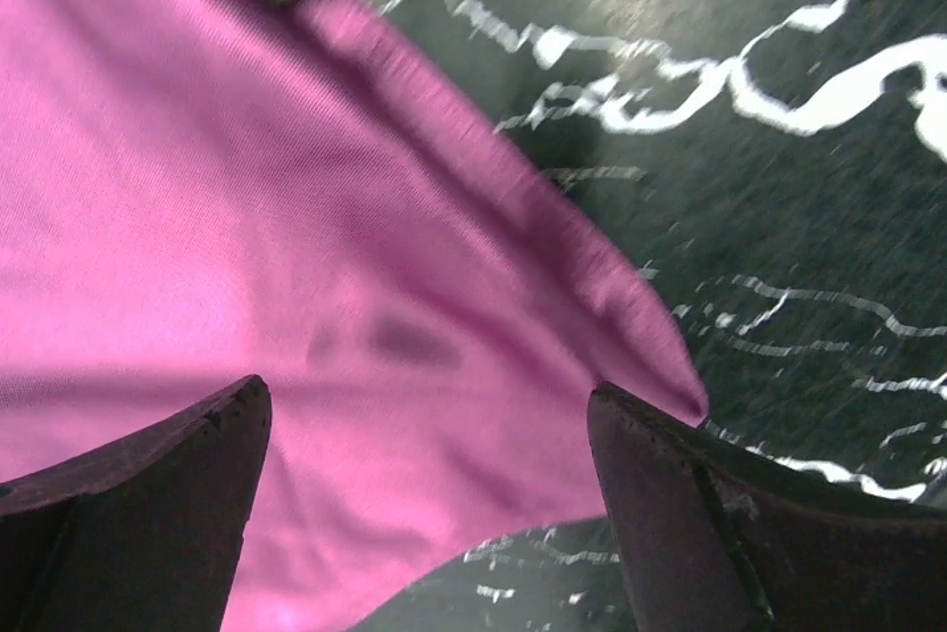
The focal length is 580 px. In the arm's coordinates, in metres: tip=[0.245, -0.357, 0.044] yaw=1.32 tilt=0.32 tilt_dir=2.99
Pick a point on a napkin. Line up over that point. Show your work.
Napkin: at (216, 235)
Spot straight below the gripper: (430, 332)
Gap right in the picture ≈ -0.058 m
Gap up in the picture ≈ 0.032 m
Picture right, in the arm's axes = (cos(yaw), sin(yaw)) = (cos(1.32), sin(1.32)) = (0.248, 0.969)
Picture up, in the arm's axes = (-sin(yaw), cos(yaw)) = (-0.969, 0.248)
Move = gap right × picture right + gap up × picture up = -0.058 × (0.248, 0.969) + 0.032 × (-0.969, 0.248) = (-0.045, -0.048) m
Goal = tip + move = (0.245, -0.357) + (-0.045, -0.048) = (0.200, -0.405) m
Distance to move = √((-0.045)² + (-0.048)²) = 0.066 m
Lined up already (within 0.02 m)? 0.066 ≥ 0.02, so no
